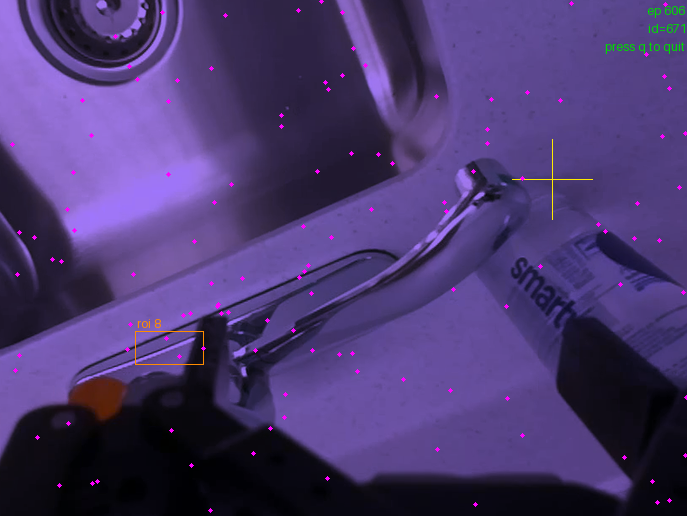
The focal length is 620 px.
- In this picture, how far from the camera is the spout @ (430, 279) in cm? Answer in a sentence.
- From where the picture was taken, the spout @ (430, 279) is about 27.0 cm away.
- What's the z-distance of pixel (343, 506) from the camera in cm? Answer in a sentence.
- In this image, the depth of pixel (343, 506) is roughly 8.2 cm.
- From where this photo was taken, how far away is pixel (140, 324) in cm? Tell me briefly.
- Measured from the camera, pixel (140, 324) is 41.4 cm away.
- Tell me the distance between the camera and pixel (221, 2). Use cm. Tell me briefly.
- The distance between the lens and pixel (221, 2) is 47.2 cm.
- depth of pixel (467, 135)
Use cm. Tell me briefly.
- The camera depth at pixel (467, 135) is 39.4 cm.
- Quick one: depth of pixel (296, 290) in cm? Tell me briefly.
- The camera sees pixel (296, 290) at a depth of 41.8 cm.
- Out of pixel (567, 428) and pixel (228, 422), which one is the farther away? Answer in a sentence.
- Between pixel (567, 428) and pixel (228, 422), the object deeper in the scene is pixel (567, 428).
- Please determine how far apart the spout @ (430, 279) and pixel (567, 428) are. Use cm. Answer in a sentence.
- A string stretched from the spout @ (430, 279) to pixel (567, 428) would measure 32.7 cm.
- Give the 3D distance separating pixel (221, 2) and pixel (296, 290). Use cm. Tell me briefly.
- The Euclidean distance from pixel (221, 2) to pixel (296, 290) measures 23.5 cm.
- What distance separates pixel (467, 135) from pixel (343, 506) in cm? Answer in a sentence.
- The actual distance between pixel (467, 135) and pixel (343, 506) is close to 33.9 cm.
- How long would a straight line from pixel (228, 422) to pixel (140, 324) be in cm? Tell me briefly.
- The distance from pixel (228, 422) to pixel (140, 324) is 33.2 cm.
